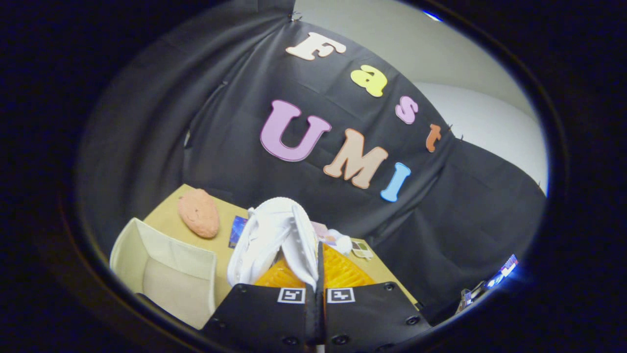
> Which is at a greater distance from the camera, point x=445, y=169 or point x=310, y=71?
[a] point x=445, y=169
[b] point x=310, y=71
[a]
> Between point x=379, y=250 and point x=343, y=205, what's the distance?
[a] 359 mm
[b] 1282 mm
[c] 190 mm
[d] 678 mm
[d]
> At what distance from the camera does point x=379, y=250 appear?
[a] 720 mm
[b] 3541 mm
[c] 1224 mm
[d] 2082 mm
[c]
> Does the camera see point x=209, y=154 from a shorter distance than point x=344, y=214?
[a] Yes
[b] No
[a]
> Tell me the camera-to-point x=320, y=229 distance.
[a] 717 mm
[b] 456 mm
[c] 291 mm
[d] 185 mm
[a]
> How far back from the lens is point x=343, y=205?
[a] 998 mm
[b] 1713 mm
[a]
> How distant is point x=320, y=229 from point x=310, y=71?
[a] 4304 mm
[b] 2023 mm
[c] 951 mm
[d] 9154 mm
[c]
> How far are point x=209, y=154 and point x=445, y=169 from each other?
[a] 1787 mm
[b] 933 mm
[a]
